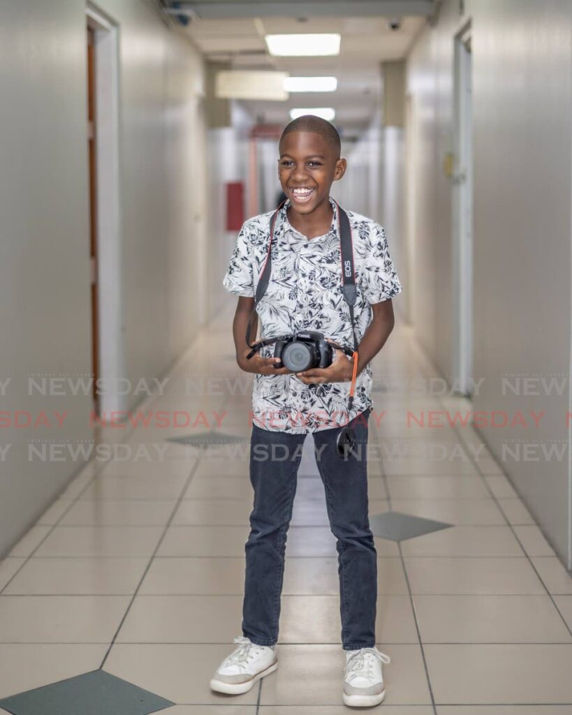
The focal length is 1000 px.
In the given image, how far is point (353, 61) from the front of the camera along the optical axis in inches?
414

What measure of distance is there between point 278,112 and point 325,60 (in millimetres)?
5233

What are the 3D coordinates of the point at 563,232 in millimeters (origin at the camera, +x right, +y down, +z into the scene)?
(876, -395, 3154)

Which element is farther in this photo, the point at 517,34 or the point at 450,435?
the point at 450,435

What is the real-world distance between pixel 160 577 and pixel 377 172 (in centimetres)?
1096

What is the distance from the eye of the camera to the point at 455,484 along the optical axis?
414cm

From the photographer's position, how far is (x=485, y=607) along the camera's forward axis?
2832 mm

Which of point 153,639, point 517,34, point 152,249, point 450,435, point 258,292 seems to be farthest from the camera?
point 152,249

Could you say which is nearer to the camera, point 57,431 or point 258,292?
point 258,292

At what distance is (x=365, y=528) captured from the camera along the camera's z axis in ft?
7.39

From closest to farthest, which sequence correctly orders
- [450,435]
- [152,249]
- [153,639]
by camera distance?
[153,639] → [450,435] → [152,249]

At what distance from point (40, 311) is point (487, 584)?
75.3 inches

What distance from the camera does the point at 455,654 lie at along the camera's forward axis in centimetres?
252

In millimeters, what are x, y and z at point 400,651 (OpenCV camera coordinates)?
(290, 747, 2537)

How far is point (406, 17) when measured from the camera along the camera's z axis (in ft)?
24.0

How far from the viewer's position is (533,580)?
303 centimetres

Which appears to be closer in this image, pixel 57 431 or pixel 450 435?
pixel 57 431

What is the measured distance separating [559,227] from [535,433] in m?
0.82

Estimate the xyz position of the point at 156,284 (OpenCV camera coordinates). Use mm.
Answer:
(-890, -503, 6891)

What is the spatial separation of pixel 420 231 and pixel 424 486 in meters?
4.91

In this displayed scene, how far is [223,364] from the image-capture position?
7602 millimetres

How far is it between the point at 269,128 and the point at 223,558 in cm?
1437

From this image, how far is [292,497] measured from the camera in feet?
7.43
